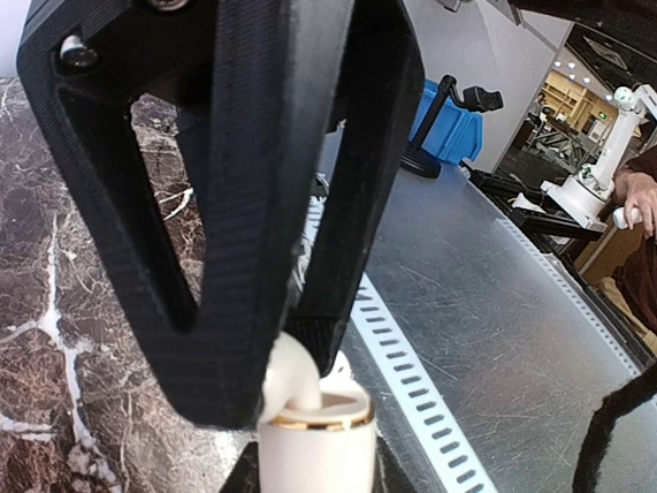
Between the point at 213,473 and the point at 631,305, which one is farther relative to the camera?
the point at 631,305

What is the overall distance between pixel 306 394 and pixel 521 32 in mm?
1299

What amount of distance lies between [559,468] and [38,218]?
431mm

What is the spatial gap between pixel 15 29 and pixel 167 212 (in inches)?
17.46

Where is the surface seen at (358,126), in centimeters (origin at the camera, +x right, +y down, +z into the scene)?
(0.6, -2.5, 8.0)

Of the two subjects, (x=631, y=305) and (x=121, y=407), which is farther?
(x=631, y=305)

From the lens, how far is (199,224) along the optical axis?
0.304 meters

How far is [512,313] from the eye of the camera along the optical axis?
376 mm

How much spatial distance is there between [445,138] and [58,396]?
0.678m

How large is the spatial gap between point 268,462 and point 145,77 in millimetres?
71

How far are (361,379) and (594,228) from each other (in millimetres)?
767

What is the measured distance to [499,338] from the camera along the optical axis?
336mm

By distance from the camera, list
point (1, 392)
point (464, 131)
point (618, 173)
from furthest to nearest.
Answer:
point (618, 173)
point (464, 131)
point (1, 392)

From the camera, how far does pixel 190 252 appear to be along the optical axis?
0.899 feet

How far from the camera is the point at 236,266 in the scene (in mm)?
48

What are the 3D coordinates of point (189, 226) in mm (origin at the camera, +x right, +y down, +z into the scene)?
(-109, -16, 296)

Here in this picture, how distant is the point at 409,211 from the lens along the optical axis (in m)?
0.467

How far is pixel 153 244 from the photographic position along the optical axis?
59 millimetres

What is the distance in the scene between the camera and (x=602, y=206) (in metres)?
0.750

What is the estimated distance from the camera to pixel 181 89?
9.0 cm

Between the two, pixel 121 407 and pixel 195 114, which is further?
pixel 121 407

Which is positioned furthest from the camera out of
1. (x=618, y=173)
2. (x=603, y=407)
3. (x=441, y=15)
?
(x=441, y=15)

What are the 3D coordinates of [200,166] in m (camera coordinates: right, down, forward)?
(-0.031, -0.020, 0.093)
